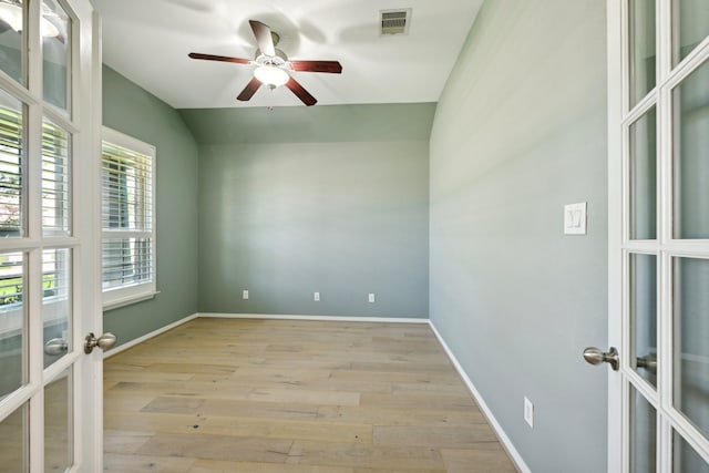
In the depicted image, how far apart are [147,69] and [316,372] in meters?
3.35

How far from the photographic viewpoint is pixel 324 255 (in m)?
4.11

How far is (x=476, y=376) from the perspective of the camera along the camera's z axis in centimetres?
207

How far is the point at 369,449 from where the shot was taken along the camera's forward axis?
5.31 feet

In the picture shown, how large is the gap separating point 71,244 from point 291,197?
3341 millimetres

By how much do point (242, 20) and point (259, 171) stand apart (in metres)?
2.15

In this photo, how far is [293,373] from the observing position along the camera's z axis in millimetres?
2482

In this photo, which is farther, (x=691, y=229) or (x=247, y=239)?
(x=247, y=239)

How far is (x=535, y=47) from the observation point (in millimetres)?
1323

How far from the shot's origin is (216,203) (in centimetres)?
421

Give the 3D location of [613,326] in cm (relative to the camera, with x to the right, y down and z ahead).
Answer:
(69, 24, 76)

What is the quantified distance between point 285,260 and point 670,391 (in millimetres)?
3937

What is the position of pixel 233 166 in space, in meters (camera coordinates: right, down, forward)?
(-1.77, -1.02, 4.17)

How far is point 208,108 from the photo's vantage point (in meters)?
3.74

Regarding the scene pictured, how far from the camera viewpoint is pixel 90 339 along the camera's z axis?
921mm

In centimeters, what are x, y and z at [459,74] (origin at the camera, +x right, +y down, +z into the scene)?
(93, -144, 254)

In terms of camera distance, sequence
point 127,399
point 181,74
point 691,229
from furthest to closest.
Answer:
point 181,74
point 127,399
point 691,229

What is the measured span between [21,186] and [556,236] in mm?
1727

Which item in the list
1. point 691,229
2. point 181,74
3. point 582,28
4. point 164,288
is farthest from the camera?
point 164,288

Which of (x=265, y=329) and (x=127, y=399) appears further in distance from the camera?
(x=265, y=329)

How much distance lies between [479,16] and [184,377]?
3664mm

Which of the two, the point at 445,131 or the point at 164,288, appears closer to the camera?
the point at 445,131

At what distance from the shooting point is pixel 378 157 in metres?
4.04
